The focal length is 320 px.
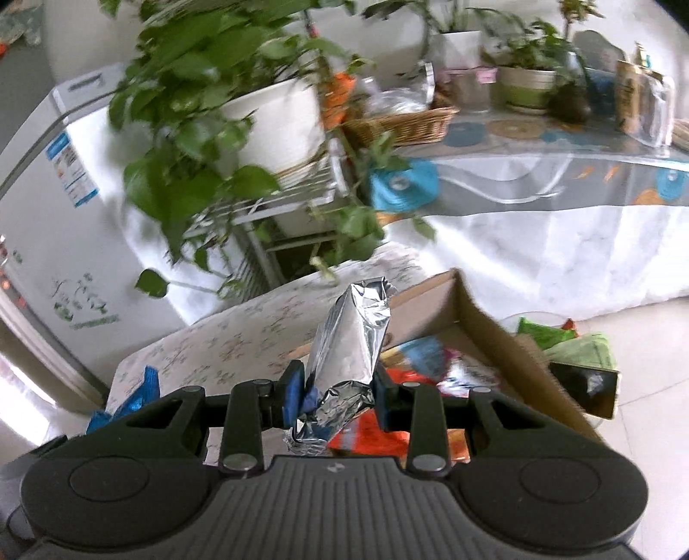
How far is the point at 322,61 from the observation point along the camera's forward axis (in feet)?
1.360

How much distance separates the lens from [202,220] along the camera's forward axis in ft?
1.456

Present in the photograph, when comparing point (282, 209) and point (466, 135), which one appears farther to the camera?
point (466, 135)

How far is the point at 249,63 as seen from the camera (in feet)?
1.040

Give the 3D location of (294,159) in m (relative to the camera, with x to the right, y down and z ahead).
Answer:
(-0.055, -0.185, 0.410)

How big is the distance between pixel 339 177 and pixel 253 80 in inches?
7.07

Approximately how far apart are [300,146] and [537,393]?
41.0cm

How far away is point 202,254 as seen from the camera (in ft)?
1.850

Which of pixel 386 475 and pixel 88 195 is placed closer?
pixel 386 475

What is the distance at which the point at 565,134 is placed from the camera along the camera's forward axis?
41.7 cm

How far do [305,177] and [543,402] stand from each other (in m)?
0.404

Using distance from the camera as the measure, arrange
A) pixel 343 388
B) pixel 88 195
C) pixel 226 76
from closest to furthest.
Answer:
pixel 343 388, pixel 226 76, pixel 88 195

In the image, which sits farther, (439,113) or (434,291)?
(439,113)

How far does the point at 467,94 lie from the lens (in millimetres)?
552

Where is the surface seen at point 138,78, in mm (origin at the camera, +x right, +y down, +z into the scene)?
(-275, -303, 308)

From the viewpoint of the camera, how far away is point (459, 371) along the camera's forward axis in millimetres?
271

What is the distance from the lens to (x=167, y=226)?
0.456m

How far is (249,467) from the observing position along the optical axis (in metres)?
0.055

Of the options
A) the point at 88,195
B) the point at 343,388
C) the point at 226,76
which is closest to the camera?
the point at 343,388

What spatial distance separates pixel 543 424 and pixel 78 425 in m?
1.229

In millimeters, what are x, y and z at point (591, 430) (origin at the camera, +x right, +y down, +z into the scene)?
(204, 108, 175)

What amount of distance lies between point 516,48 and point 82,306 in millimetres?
1053

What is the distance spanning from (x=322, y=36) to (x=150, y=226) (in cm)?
53.8
